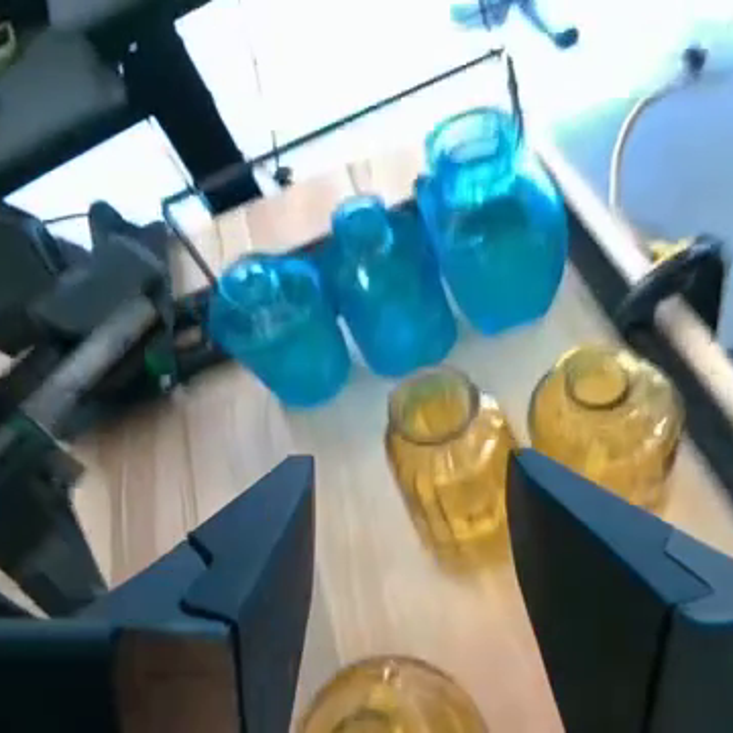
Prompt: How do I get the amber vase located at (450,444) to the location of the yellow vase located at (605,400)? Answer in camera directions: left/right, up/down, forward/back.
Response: right by 0.060 m, up by 0.017 m and back by 0.002 m

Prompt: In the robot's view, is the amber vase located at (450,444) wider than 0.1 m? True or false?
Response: false

